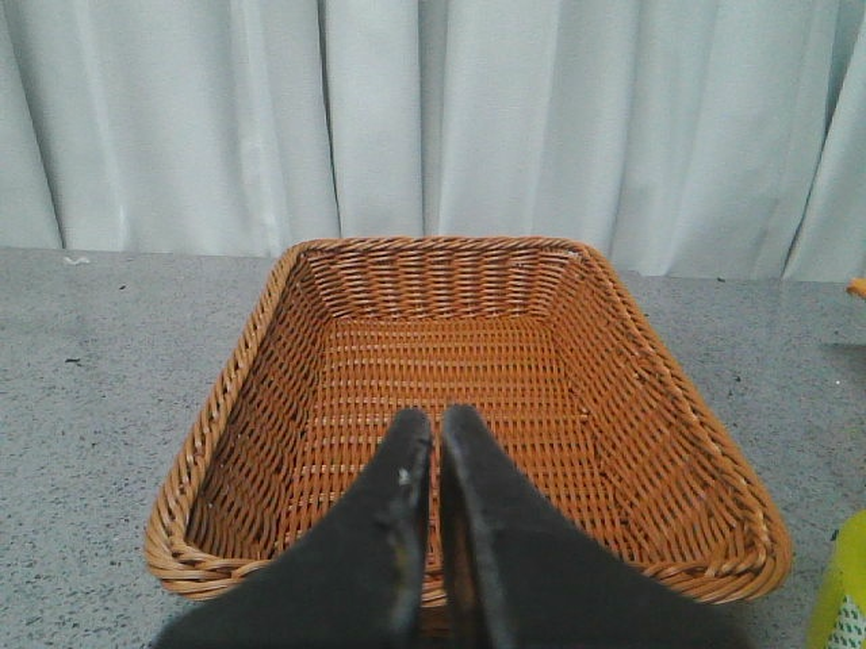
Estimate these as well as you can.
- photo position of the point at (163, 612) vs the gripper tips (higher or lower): Lower.
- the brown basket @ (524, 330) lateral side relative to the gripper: Right.
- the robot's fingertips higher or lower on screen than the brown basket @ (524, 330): Lower.
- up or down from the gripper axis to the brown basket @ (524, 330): Down.
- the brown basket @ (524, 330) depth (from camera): 50.6 centimeters.
